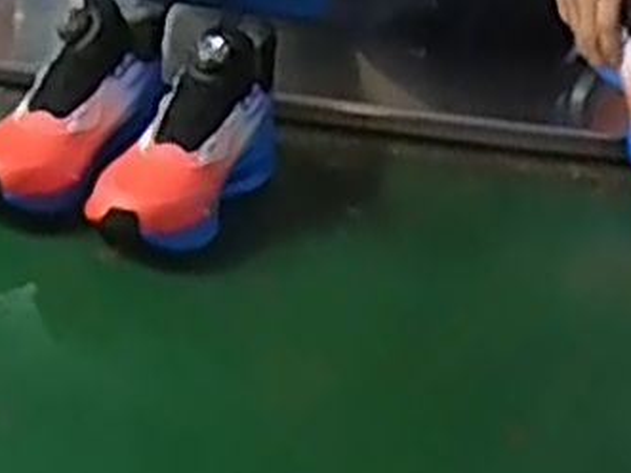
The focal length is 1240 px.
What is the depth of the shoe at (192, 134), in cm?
98.1
